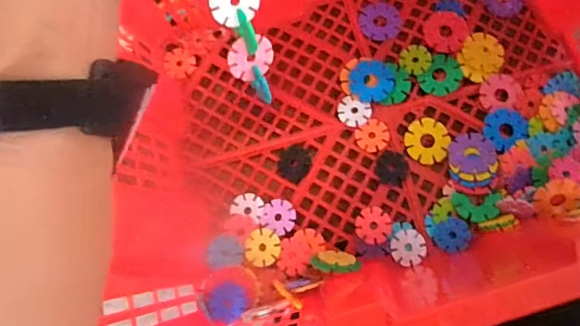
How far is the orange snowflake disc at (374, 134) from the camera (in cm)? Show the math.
Endpoints: (358, 147), (387, 126)
Real size ~ 3.5 cm
Size in the image = sqrt((387 - 358)**2 + (147 - 126)**2) = 36 px
Focal length ~ 490 px
Distance = focal length * real size / size in the image = 490 * 3.5 / 36 = 47.6 cm
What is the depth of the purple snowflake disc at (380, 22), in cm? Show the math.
Endpoints: (357, 21), (402, 21)
Real size ~ 4.7 cm
Size in the image = 402 - 357 = 45 px
Distance = focal length * real size / size in the image = 490 * 4.7 / 45 = 51.2 cm
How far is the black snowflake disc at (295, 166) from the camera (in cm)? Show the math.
Endpoints: (296, 144), (296, 184)
Real size ~ 3.9 cm
Size in the image = 184 - 144 = 40 px
Distance = focal length * real size / size in the image = 490 * 3.9 / 40 = 47.8 cm
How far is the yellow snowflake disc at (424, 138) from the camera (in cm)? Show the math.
Endpoints: (427, 117), (427, 165)
Real size ~ 4.7 cm
Size in the image = 165 - 117 = 48 px
Distance = focal length * real size / size in the image = 490 * 4.7 / 48 = 48.0 cm
